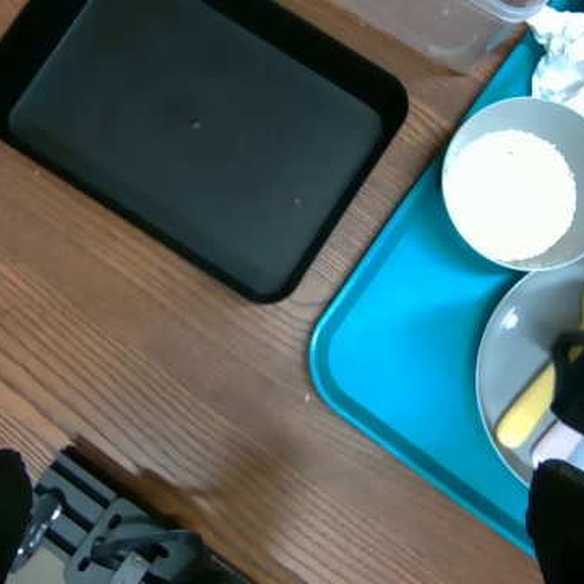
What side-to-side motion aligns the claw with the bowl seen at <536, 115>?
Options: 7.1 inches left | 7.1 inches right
7.1 inches right
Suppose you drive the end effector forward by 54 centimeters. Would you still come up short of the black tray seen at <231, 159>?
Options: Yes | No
No
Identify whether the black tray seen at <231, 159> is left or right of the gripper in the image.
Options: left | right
left
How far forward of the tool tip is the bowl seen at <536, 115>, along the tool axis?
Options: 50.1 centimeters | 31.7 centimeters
31.7 centimeters
